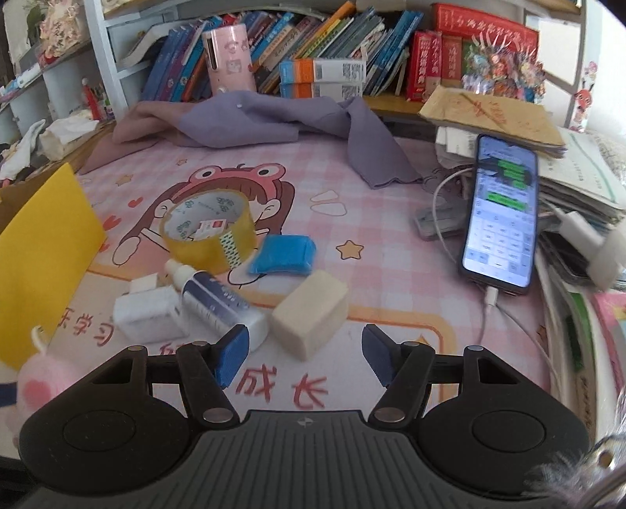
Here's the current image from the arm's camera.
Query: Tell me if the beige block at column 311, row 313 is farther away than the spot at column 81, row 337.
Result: No
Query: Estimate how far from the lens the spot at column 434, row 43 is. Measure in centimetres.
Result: 37.7 centimetres
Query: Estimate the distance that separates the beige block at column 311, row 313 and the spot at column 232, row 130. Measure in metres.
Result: 0.350 metres
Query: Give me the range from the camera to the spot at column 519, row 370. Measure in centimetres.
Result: 17.3 centimetres
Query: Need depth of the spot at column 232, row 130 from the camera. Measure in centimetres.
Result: 41.4 centimetres
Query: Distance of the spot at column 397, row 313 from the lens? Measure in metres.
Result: 0.223 metres
